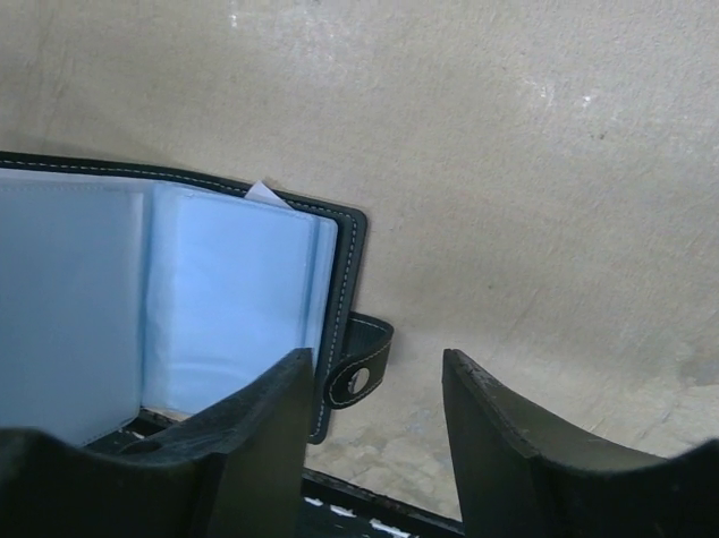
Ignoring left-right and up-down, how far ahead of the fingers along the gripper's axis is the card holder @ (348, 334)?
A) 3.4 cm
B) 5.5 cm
A
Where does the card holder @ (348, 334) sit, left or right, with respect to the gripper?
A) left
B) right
A
